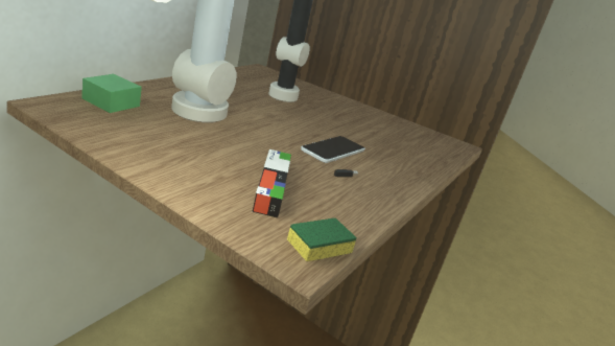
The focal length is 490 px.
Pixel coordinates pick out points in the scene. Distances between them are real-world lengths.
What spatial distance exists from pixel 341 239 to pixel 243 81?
85.7 centimetres

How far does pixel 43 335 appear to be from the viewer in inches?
59.11

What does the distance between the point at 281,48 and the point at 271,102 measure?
0.152m

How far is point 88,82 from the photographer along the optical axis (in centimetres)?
104.8

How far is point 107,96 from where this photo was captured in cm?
102.9

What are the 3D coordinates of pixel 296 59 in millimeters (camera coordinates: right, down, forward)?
(-32, -313, 1329)

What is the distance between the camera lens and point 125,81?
3.607 ft

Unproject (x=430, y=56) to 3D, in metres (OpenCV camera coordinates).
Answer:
(0.358, -0.342, 1.468)

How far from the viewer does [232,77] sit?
3.701 ft

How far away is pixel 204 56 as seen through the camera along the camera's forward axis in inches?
41.99

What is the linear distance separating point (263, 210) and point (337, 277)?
16.8 cm

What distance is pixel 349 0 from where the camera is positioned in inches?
60.93

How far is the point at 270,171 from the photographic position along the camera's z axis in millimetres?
881

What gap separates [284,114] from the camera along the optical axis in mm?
1288

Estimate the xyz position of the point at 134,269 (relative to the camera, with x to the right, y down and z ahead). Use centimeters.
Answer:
(-63.7, 35.4, 175.7)
